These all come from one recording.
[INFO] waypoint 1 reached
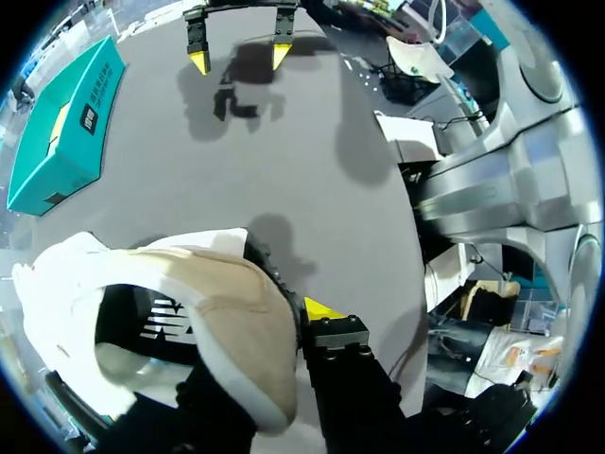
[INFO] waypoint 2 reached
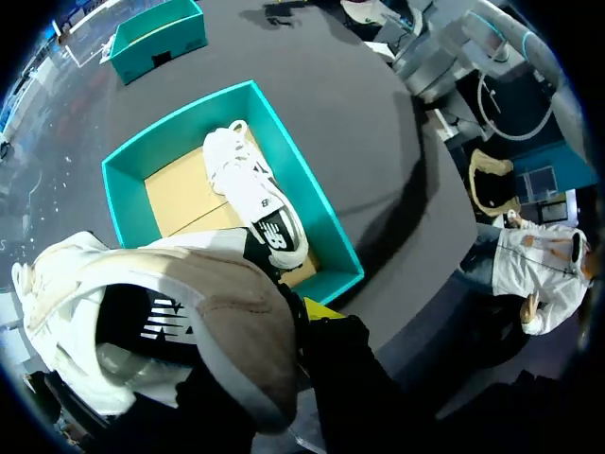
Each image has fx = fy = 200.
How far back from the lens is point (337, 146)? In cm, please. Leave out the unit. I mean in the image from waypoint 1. 35.7
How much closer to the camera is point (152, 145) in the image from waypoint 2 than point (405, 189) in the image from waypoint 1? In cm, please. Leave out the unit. 11.8
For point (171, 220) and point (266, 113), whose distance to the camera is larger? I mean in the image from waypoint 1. point (266, 113)
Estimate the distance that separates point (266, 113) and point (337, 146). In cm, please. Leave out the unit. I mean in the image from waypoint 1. 14.8
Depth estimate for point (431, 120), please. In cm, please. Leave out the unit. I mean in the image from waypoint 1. 79.1
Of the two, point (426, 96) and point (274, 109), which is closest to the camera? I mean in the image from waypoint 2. point (274, 109)
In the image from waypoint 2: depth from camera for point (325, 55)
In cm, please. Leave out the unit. 47.6
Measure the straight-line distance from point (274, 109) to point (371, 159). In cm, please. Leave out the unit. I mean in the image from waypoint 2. 26.8
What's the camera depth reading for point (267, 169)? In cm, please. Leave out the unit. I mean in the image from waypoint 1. 32.1
